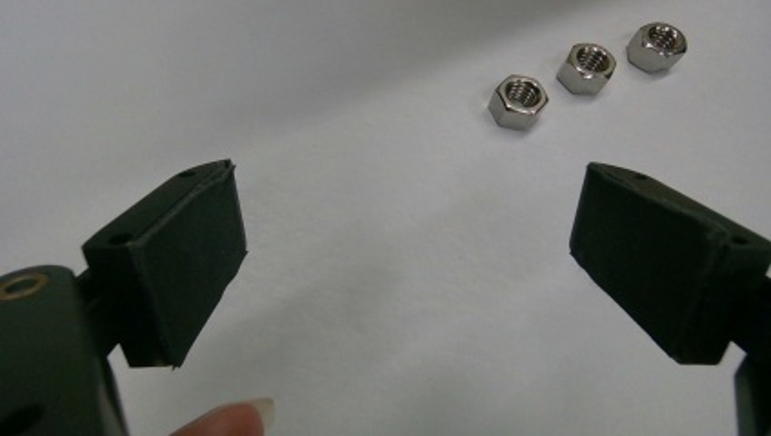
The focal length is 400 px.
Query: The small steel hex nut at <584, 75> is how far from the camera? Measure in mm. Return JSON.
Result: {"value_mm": 177}
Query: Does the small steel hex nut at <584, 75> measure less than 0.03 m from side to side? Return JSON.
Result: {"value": true}
